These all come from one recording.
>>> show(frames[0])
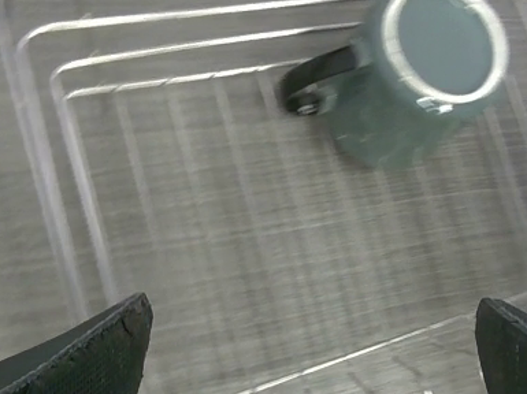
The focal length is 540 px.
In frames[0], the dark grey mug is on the right.
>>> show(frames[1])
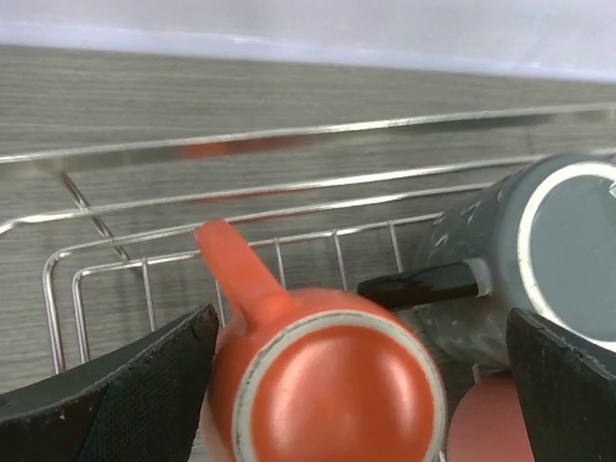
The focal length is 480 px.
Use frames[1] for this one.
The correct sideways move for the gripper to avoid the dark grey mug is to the left.
